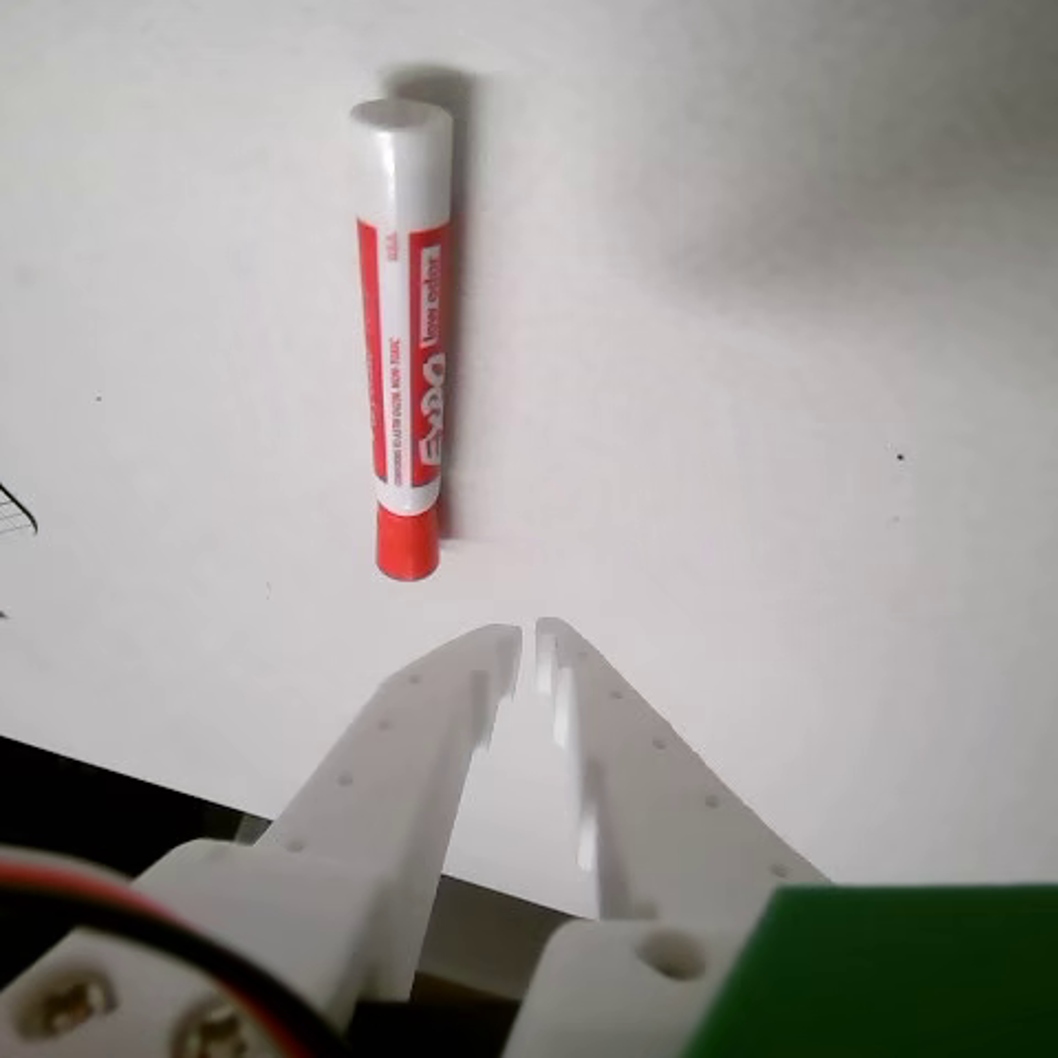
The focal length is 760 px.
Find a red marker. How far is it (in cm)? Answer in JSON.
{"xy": [408, 329], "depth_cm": 15.6}
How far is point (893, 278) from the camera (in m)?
0.15
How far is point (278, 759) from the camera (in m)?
0.34
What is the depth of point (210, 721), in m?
0.34
